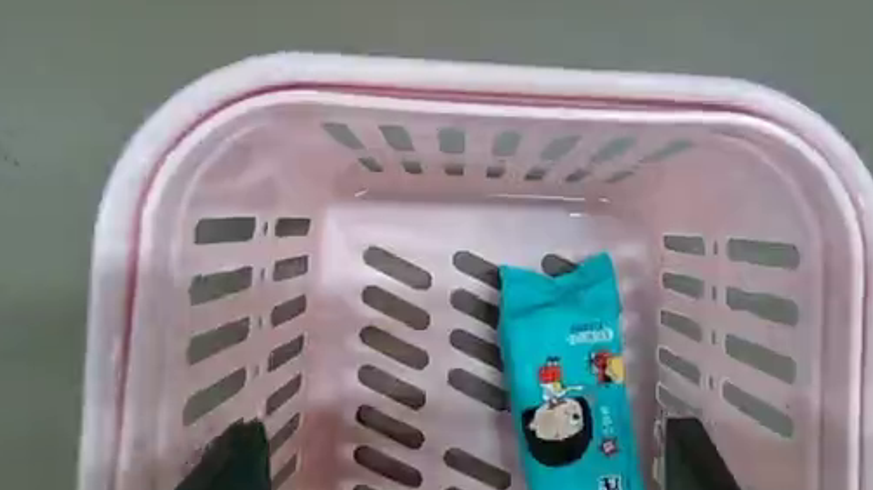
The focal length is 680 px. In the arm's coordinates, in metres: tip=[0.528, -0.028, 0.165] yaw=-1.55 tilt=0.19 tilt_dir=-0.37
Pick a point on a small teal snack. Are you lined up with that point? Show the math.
Small teal snack: at (560, 324)
Spot straight below the gripper: (468, 326)
Gap right in the image ≈ 0.038 m
Gap up in the image ≈ 0.005 m
Image right, in the arm's axes = (cos(yaw), sin(yaw)) = (cos(-1.55), sin(-1.55)) = (0.021, -1.000)
Image up, in the arm's axes = (-sin(yaw), cos(yaw)) = (1.000, 0.021)
Move = gap right · image right + gap up · image up = 0.038 · (0.021, -1.000) + 0.005 · (1.000, 0.021) = (0.006, -0.038) m
New position = tip + move = (0.528, -0.028) + (0.006, -0.038) = (0.534, -0.066) m
Length of the move = √(0.006² + (-0.038)²) = 0.038 m
Lined up (within 0.02 m)? 0.038 ≥ 0.02, so no
